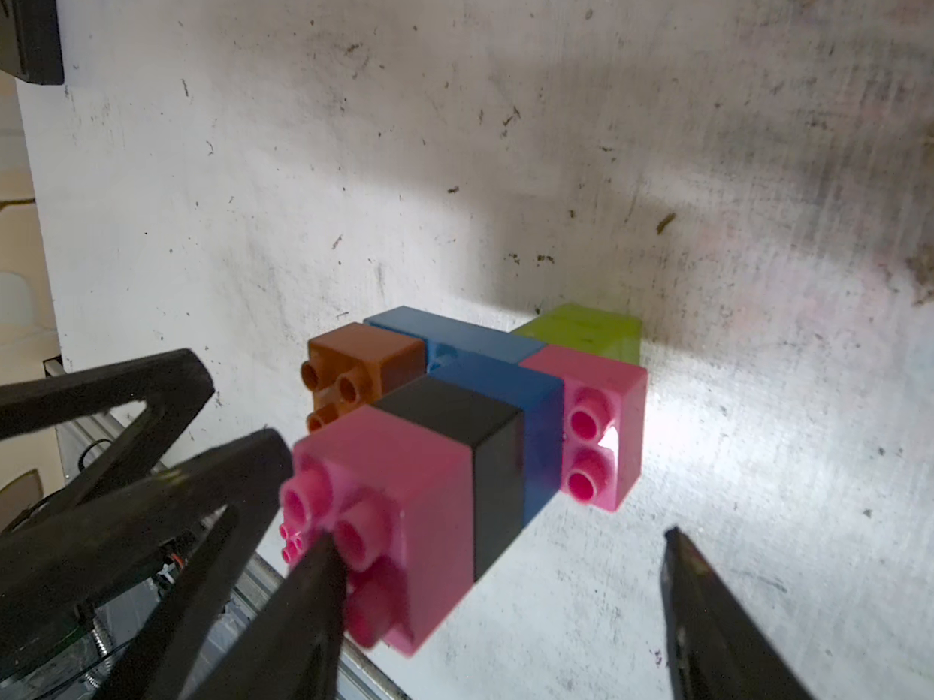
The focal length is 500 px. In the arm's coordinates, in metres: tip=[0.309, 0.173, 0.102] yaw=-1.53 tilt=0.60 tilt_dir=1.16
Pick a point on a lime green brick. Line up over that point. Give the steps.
Lime green brick: pixel (581, 329)
Where the gripper would land: (601, 452)
Error right in the image ~ -0.023 m
Error up in the image ~ 0.018 m
Image right, in the arm's axes = (cos(yaw), sin(yaw)) = (cos(-1.53), sin(-1.53)) = (0.041, -0.999)
Image up, in the arm's axes = (-sin(yaw), cos(yaw)) = (0.999, 0.041)
Move = error right * image right + error up * image up = -0.023 * (0.041, -0.999) + 0.018 * (0.999, 0.041) = (0.017, 0.024) m
New position = tip + move = (0.309, 0.173) + (0.017, 0.024) = (0.326, 0.197) m
Distance to move = sqrt(0.017**2 + 0.024**2) = 0.029 m
Lined up already (within 0.02 m)? 0.029 >= 0.02, so no
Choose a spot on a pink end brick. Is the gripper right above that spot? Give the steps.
Pink end brick: pixel (607, 385)
Where the gripper would land: (601, 452)
Error right in the image ~ -0.001 m
Error up in the image ~ 0.016 m
Image right, in the arm's axes = (cos(yaw), sin(yaw)) = (cos(-1.53), sin(-1.53)) = (0.041, -0.999)
Image up, in the arm's axes = (-sin(yaw), cos(yaw)) = (0.999, 0.041)
Move = error right * image right + error up * image up = -0.001 * (0.041, -0.999) + 0.016 * (0.999, 0.041) = (0.016, 0.002) m
New position = tip + move = (0.309, 0.173) + (0.016, 0.002) = (0.325, 0.175) m
Distance to move = sqrt(0.016**2 + 0.002**2) = 0.016 m
Lined up (within 0.02 m)? 0.016 < 0.02, so yes
